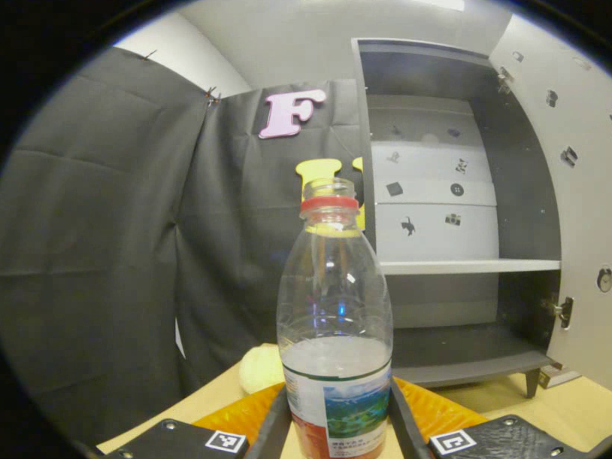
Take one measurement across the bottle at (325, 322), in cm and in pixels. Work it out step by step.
True size ≈ 5.5 cm
Edge pixels: (277, 322), (392, 322)
Size in pixels = 392 − 277 = 115 px
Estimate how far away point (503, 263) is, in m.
0.317
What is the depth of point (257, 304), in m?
0.839
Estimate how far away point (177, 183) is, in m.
0.776
